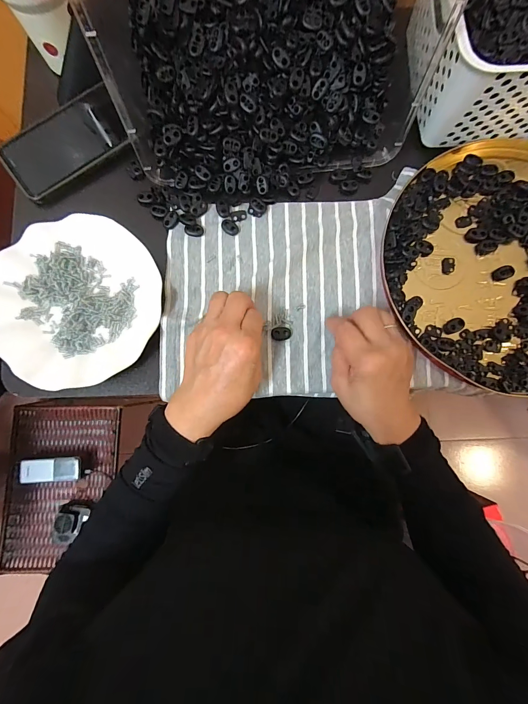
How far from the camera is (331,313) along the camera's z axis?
1.190 feet

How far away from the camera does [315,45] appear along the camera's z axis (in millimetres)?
329

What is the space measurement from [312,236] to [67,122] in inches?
16.85

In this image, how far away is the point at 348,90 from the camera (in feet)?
1.139

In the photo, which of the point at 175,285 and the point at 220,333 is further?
the point at 175,285

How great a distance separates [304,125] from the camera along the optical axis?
1.202 feet

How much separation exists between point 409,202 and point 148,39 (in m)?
0.317

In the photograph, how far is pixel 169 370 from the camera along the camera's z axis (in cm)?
35.2

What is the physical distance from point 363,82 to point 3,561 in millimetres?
1112

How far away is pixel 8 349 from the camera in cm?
33.5

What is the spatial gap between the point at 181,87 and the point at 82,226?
17.9cm

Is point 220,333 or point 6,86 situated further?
point 6,86

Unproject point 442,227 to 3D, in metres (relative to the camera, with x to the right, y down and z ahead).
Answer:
(0.208, -0.145, 0.374)

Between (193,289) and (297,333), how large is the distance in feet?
0.421

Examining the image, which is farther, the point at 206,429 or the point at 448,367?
the point at 448,367

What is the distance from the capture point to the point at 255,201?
37.4 cm

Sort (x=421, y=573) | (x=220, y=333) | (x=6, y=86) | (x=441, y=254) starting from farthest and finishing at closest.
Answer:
(x=6, y=86), (x=441, y=254), (x=421, y=573), (x=220, y=333)

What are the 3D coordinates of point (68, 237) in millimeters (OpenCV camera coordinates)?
(-220, -129, 361)

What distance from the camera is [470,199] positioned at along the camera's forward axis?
15.02 inches

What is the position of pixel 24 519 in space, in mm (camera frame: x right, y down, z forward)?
(-564, 395, 751)

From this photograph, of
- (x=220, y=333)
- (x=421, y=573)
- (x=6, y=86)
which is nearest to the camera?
(x=220, y=333)

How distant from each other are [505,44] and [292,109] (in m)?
0.250

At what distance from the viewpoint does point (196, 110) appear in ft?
1.094
